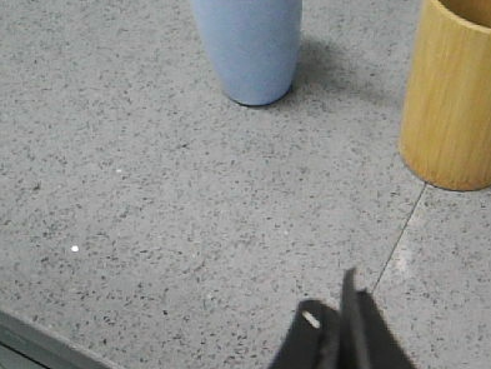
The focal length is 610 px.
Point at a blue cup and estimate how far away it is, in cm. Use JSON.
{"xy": [247, 20], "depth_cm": 38.4}
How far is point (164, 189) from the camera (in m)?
0.412
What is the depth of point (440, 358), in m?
0.340
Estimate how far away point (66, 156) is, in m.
0.429
